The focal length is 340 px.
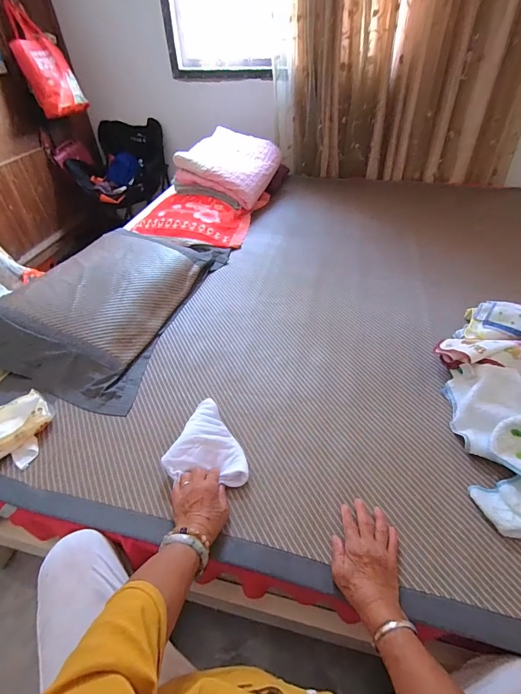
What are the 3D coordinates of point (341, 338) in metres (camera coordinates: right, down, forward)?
(0.214, -0.021, 0.894)

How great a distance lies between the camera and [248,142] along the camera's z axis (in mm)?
1614

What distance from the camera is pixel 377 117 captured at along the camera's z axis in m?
1.582

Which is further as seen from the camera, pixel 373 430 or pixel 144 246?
pixel 144 246

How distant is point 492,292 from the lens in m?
1.056

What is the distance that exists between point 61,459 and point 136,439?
14.6 centimetres

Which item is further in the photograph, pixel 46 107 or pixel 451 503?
pixel 46 107

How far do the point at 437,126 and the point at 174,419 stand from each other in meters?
1.799

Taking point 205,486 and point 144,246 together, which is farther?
point 144,246

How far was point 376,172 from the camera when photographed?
1.736m

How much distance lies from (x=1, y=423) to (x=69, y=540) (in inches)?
11.75

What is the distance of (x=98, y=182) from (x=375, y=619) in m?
2.257

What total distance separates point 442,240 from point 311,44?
1.034 metres

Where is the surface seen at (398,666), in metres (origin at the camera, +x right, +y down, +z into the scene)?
(0.159, 0.368, 0.388)

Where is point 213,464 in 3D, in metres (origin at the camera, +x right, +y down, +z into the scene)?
(-0.089, 0.222, 0.641)

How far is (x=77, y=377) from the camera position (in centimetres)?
77.9

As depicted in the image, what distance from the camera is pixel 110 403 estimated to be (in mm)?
754

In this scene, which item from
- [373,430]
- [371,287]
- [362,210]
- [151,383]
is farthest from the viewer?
[362,210]

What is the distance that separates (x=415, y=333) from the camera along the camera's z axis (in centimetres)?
89.2

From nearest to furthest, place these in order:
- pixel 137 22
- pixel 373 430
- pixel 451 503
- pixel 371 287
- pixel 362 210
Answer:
pixel 451 503, pixel 373 430, pixel 371 287, pixel 362 210, pixel 137 22

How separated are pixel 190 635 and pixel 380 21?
2.152m

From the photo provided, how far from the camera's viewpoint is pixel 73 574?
1.638 feet

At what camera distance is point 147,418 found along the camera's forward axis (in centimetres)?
73.6
